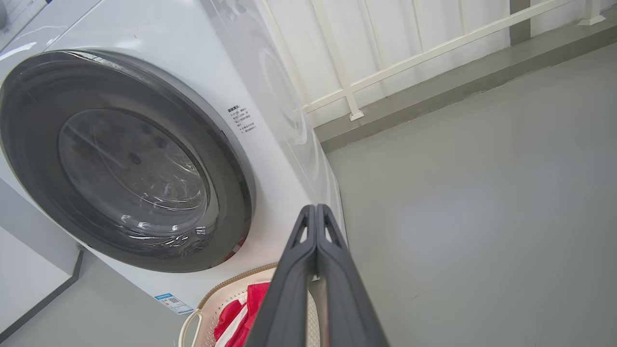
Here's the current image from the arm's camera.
The distance between the lens and the spot at x=557, y=240 is 429mm.
The spot at x=324, y=179 is at a depth of 669mm.
The camera is separated from the spot at x=552, y=152 by 594mm.
Of the two, the spot at x=353, y=86 and the spot at x=538, y=334, the one nearest the camera is the spot at x=538, y=334.
The spot at x=82, y=230 appears at a camera distance of 513mm.
The depth at the spot at x=504, y=263 is 446mm.
